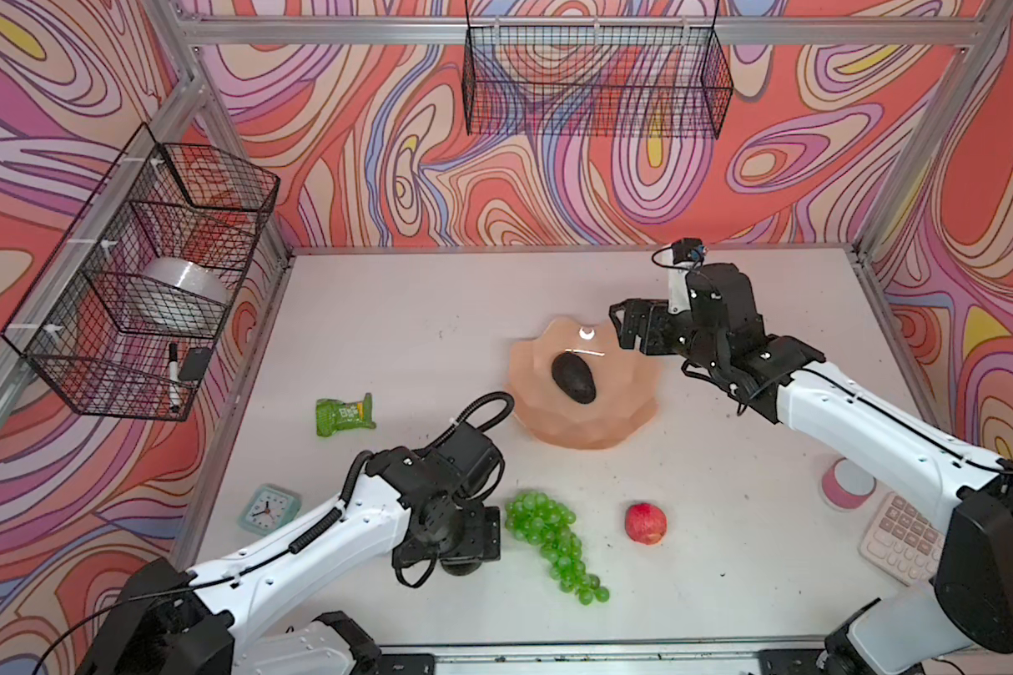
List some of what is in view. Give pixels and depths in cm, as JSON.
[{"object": "side wire basket", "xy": [133, 305], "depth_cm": 72.6}, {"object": "silver tape roll", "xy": [167, 294], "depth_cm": 70.8}, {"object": "back wire basket", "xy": [632, 67], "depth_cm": 100.0}]
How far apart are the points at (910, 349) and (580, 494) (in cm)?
70.3
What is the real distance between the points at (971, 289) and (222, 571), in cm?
107.4
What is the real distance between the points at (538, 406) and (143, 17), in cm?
80.6
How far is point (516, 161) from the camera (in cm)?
112.7
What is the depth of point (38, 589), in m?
0.667
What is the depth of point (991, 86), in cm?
94.1
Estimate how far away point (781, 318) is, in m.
1.134
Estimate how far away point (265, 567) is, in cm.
46.4
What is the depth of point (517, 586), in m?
0.829
